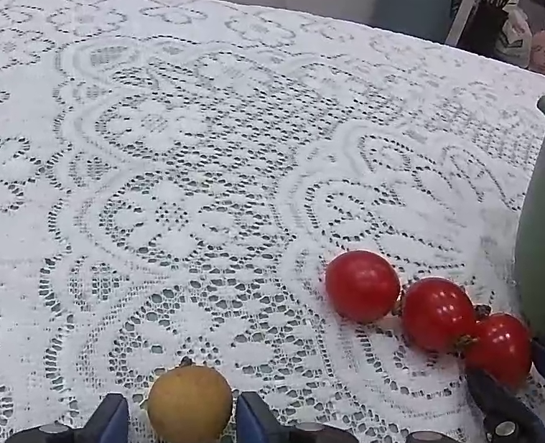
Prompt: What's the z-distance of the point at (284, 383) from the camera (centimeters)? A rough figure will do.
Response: 19 centimeters

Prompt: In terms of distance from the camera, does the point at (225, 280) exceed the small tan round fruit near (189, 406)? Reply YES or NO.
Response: YES

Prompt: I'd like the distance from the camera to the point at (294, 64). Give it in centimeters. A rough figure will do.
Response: 40 centimeters

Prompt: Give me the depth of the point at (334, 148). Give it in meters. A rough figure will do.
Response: 0.32 meters

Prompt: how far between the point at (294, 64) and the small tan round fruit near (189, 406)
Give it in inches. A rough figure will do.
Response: 12 inches

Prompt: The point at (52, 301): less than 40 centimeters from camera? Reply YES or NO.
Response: YES

